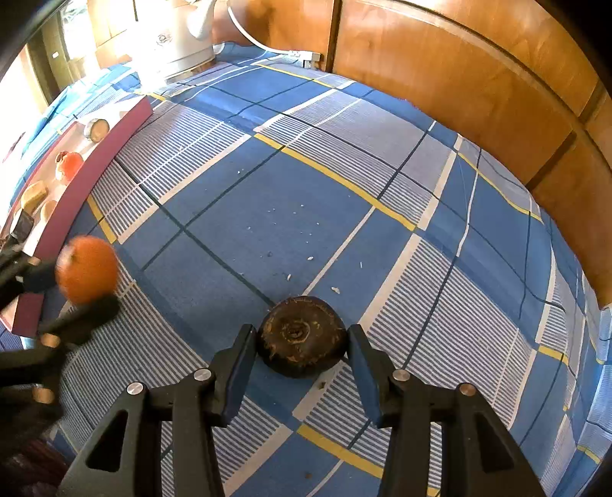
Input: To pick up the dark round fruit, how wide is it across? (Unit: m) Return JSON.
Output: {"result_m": 0.044}
